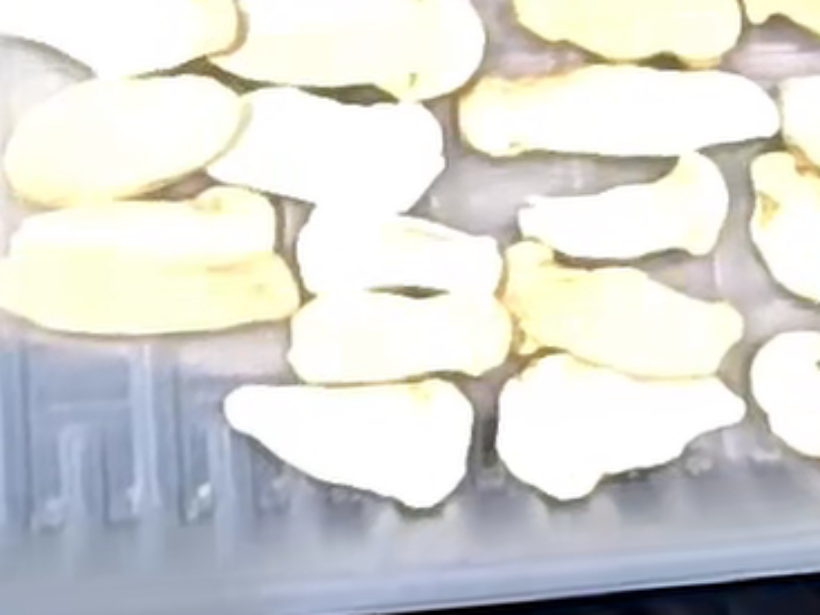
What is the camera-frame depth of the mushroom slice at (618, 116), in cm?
28.7
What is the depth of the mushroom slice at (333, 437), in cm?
28.2
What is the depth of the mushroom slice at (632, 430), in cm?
29.0
